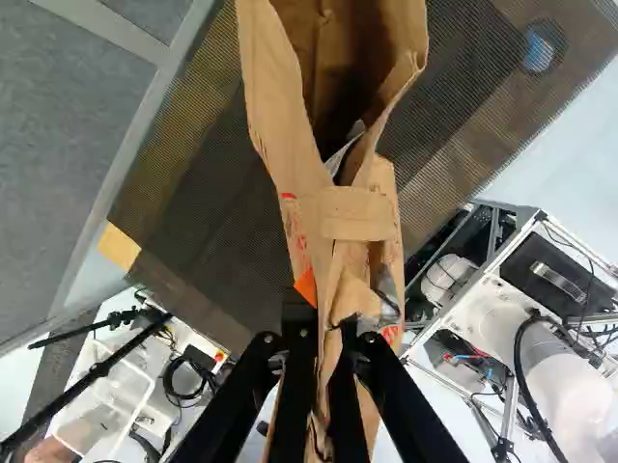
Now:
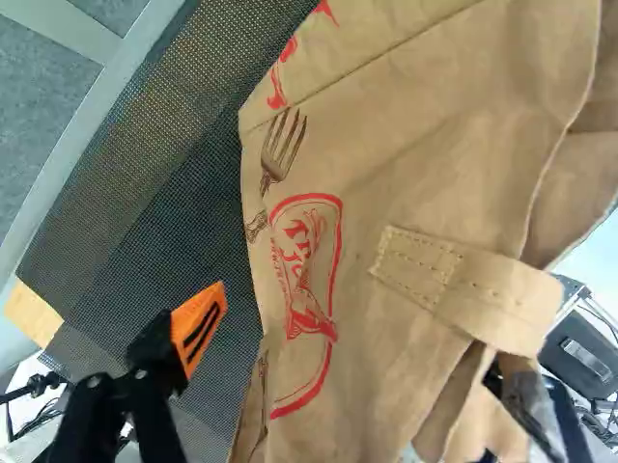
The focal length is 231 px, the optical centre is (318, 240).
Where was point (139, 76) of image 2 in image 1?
[181, 72]
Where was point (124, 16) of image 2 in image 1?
[168, 32]
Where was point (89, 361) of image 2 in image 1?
[158, 276]
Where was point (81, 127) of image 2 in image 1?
[148, 110]
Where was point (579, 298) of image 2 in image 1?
[537, 221]
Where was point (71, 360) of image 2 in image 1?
[147, 277]
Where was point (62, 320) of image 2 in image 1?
[140, 248]
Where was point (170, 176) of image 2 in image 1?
[205, 138]
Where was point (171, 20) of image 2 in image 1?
[198, 31]
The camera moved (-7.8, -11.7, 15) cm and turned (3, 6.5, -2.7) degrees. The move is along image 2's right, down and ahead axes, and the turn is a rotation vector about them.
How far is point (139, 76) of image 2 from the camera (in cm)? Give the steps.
In image 1: (181, 72)
Lens distortion: small
Corrected for the turn = (181, 72) rotated by (-3, -6.5, 2.7) degrees = (158, 71)
Shift in x = 158 - 139 = 19 px
Pixels from centre = 158 - 318 = -160 px
Depth = (focal length × move right - pixels from centre × move ahead) / shift = (231 × (-7.8) - (-160) × 15) / 19 = (-1801.8 - (-2400)) / 19 = 598.2 / 19 = 31.5 cm
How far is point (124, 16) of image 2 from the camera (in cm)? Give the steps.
In image 1: (168, 32)
Lens distortion: too large to triangulate
Depth by eye ≈ 25.8 cm
